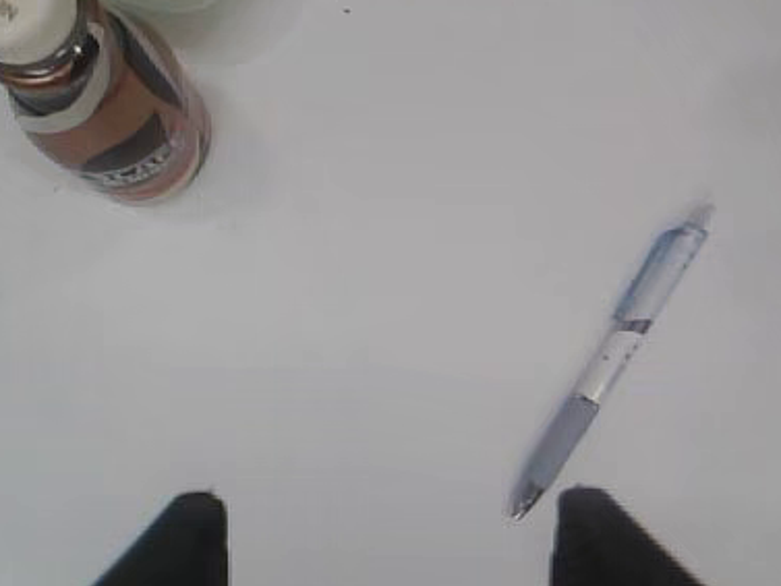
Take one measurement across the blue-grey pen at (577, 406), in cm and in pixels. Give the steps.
Physical size: about 14.8 cm
Opposite edges: (510, 515), (701, 207)
Size in pixels = sqrt((701 - 510)^2 + (515 - 207)^2) = 362 px
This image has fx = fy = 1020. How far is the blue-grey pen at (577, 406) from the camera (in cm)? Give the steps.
Distance = focal length * physical size / size in pixels = 1020 * 14.8 / 362 = 41.7 cm
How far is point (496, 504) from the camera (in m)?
0.412
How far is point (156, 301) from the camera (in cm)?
42.1
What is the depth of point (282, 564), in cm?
41.1
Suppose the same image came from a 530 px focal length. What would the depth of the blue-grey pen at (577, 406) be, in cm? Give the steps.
Distance = focal length * physical size / size in pixels = 530 * 14.8 / 362 = 21.7 cm
